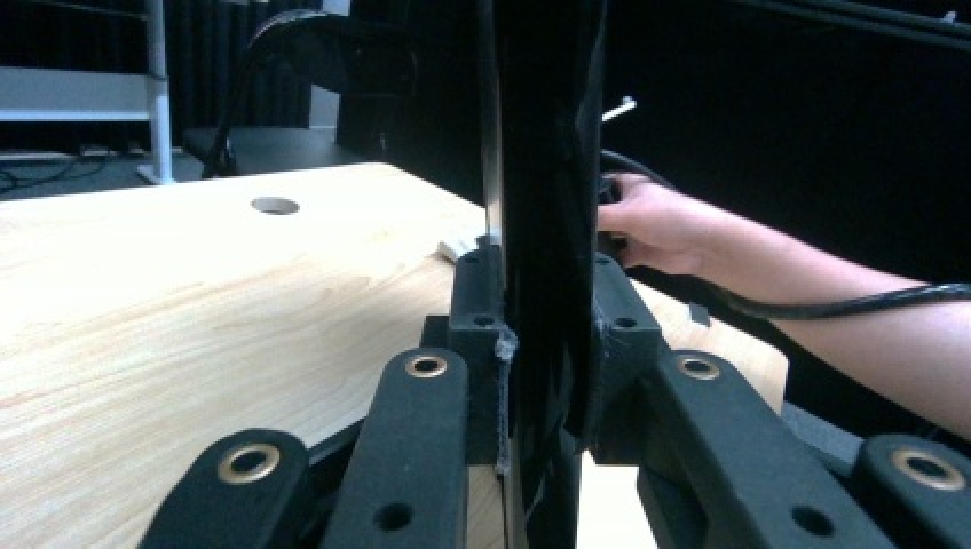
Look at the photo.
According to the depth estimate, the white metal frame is 56.4 inches from the camera.
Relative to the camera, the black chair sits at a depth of 39.5 inches.
